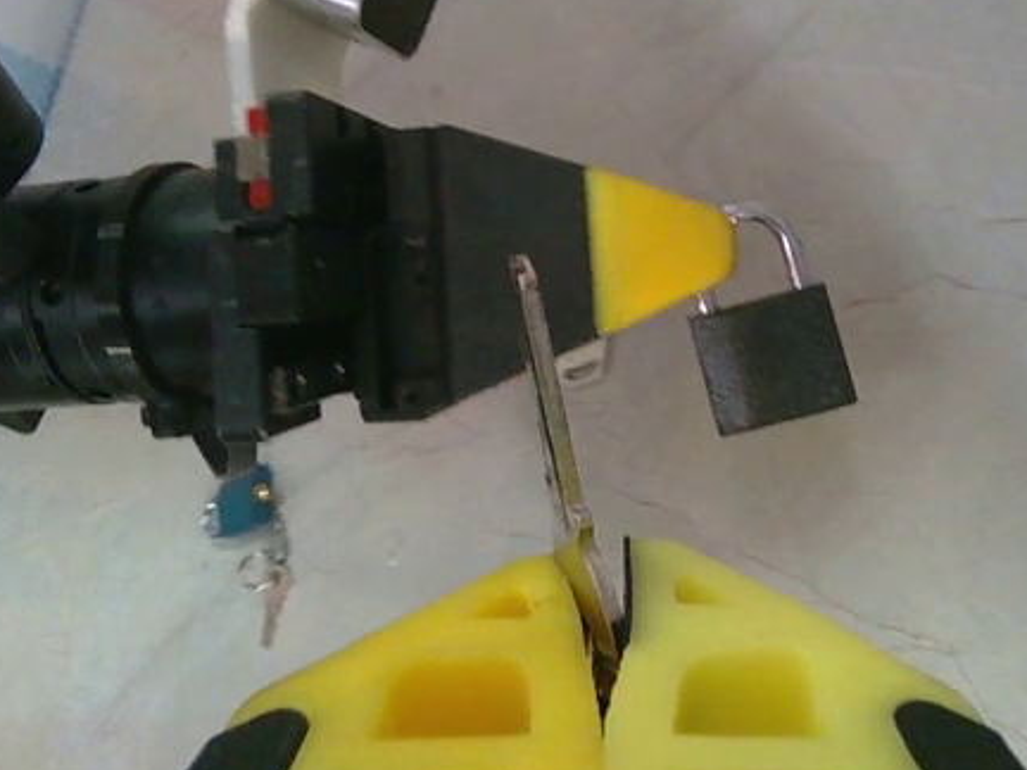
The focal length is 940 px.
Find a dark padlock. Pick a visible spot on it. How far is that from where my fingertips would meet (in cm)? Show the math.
Where the fingertips would meet: pixel (595, 607), depth ≈ 9.3 cm
Dark padlock: pixel (773, 364), depth ≈ 20.2 cm
Forward = object depth − fingertip depth = 20.2 − 9.3 = 10.9 cm
Right of the fingertips ≈ 4.0 cm
Down from the fingertips ≈ -1.1 cm
Straight-line distance = √(forward² + right² + down²) = √(10.9² + 4.0² + (-1.1)²) = 11.7 cm
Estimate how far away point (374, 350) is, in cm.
20.0
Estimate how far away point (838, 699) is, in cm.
6.3
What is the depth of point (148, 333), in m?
0.203
